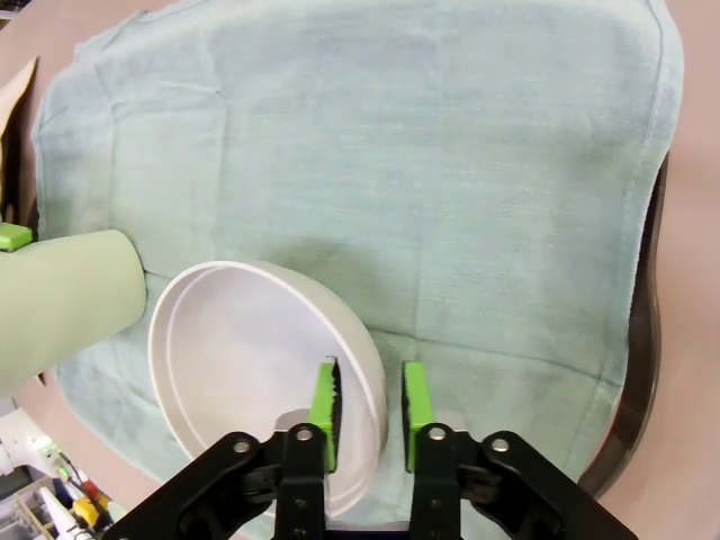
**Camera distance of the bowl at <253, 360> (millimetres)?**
194

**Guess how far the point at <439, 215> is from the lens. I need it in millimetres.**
159

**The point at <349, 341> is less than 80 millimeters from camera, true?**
No

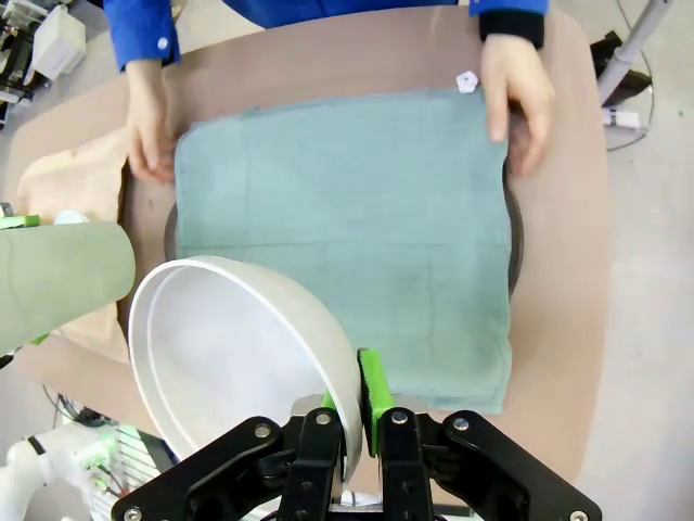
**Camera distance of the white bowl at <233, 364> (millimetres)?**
201

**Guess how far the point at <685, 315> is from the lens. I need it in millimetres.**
1013

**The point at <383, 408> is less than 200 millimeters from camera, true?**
Yes

